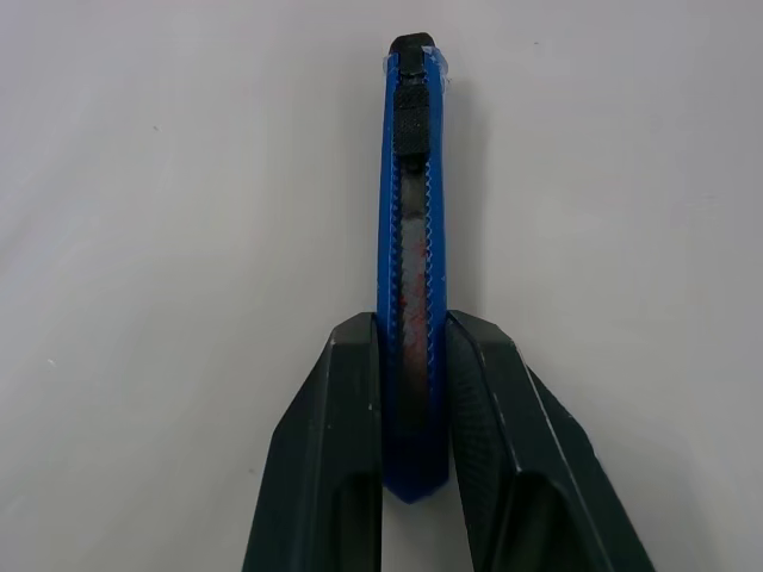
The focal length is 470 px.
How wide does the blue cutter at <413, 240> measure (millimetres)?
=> 13 millimetres.
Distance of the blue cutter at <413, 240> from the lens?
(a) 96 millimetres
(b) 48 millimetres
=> (a) 96 millimetres
